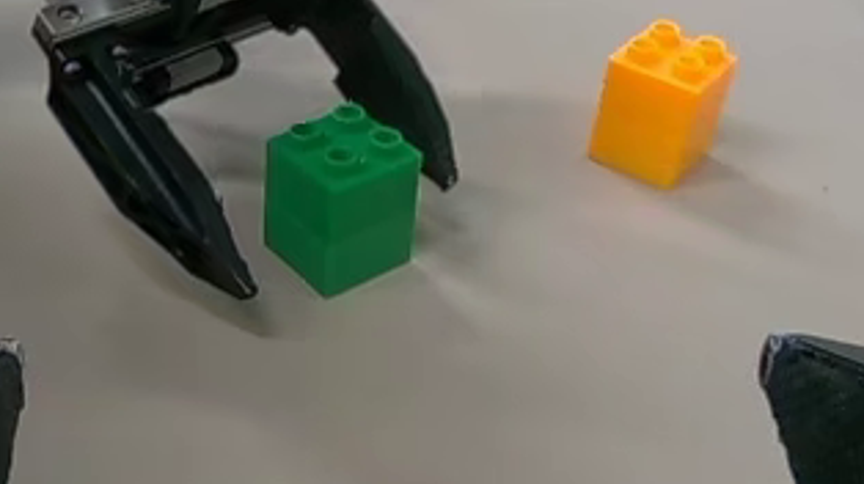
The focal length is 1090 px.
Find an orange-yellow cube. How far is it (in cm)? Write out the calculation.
Pixel: (670, 78)
Endpoints: (635, 177), (683, 34)
Span in the image = sqrt((683 - 635)^2 + (177 - 34)^2) = 151 px
Actual span: about 4.7 cm
Distance from the camera = focal length * actual span / span in the image = 1090 * 4.7 / 151 = 33.9 cm
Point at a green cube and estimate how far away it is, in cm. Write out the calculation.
Pixel: (345, 174)
Endpoints: (342, 105), (342, 290)
Span in the image = 290 - 105 = 185 px
Actual span: about 4.9 cm
Distance from the camera = focal length * actual span / span in the image = 1090 * 4.9 / 185 = 28.9 cm
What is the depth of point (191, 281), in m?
0.29
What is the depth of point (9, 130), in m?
0.34
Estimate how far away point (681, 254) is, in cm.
30.8
